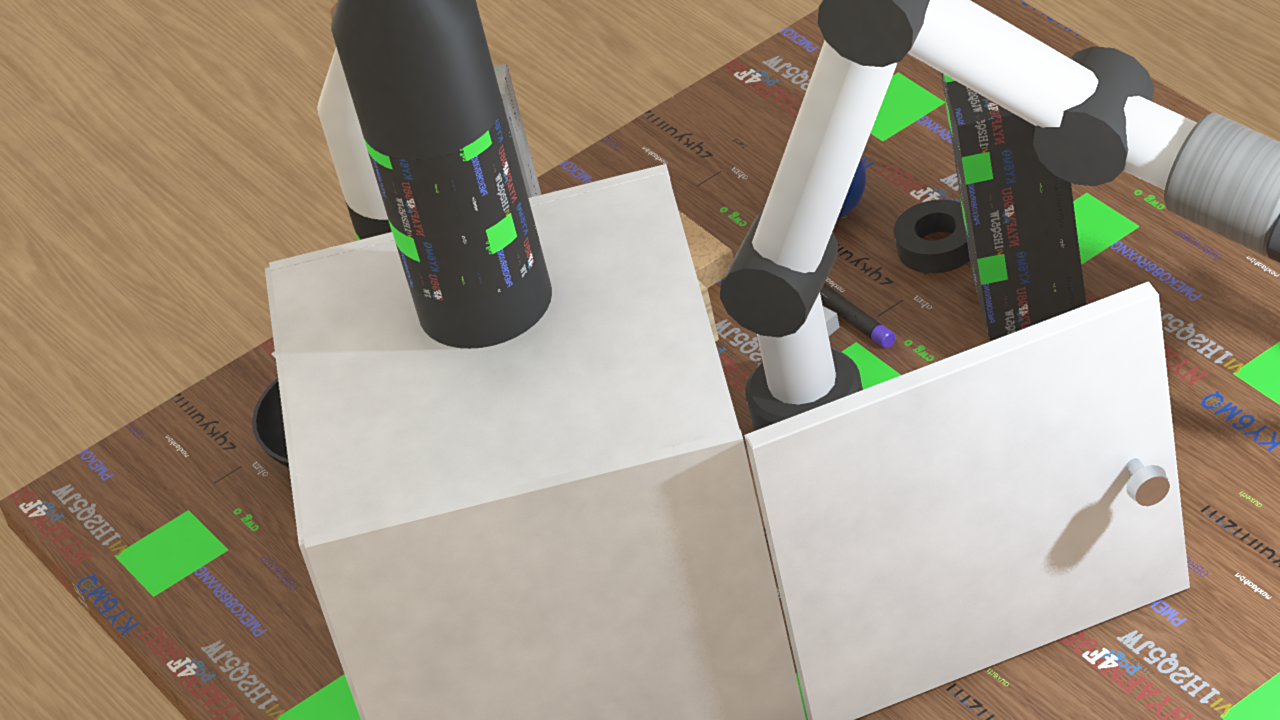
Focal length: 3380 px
(1) Depth reading at the box near [1012, 216]? Round it.
Solution: 8 ft from the camera.
(2) If I'm looking through this camera, how far away is the spot at pixel [1259, 719]? Round it.
Solution: Maybe 7 ft.
(3) If you measured from the camera, would the spot at pixel [1035, 30] or the spot at pixel [777, 701] be closer?
Solution: The closer one is the spot at pixel [777, 701].
(4) The spot at pixel [977, 97] — depth? Round it.
Solution: Roughly 8 ft from the viewpoint.
(5) distance from camera to the spot at pixel [1017, 111]? Round it.
Solution: It's roughly 7 ft from the lens.
